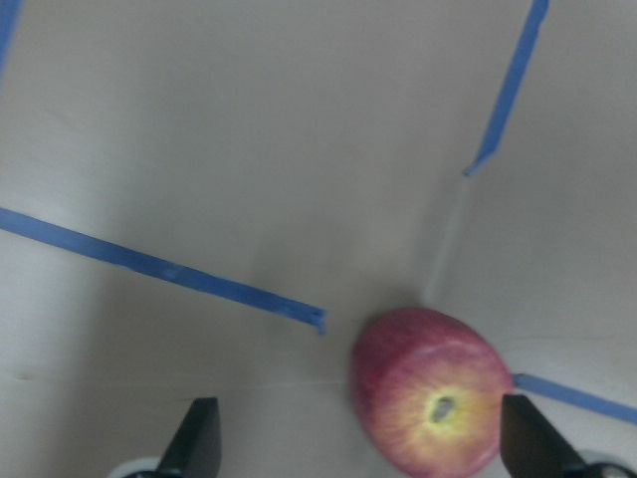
Length of the straight line joining point (203,388) and point (387,292)?
1: 11.0 cm 2: 5.8 cm
1
Length of the straight line joining point (387,314) and point (72,129)?
1: 18.3 cm 2: 8.4 cm
1
Length of the straight line joining point (173,121) and point (583,93)?
1: 22.1 cm 2: 47.8 cm
1
distance from camera to point (387,314)?
1: 25.0 cm 2: 12.3 cm 3: 35.6 cm 4: 17.5 cm
1
What's the depth to point (72,129)?
1: 31.4 cm 2: 15.6 cm 3: 22.1 cm
3
Tell me the distance from the viewpoint to point (203,388).
1: 14.5 cm 2: 24.2 cm 3: 5.2 cm 4: 8.7 cm
2
